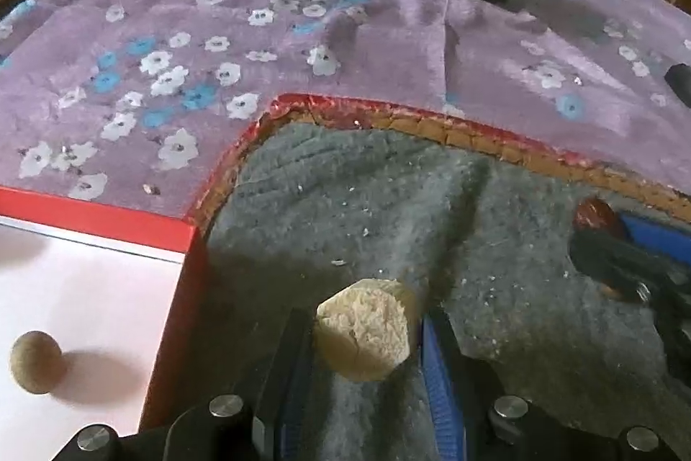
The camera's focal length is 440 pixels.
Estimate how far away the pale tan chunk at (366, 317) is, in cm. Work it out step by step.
Real size ≈ 3.0 cm
Opposite edges: (366, 279), (366, 381)
Size in the image = 381 − 279 = 102 px
Depth = focal length × real size ÷ size in the image = 440 × 3.0 ÷ 102 = 12.9 cm
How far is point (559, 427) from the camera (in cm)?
7.1
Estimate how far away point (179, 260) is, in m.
0.17
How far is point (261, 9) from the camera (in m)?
0.31
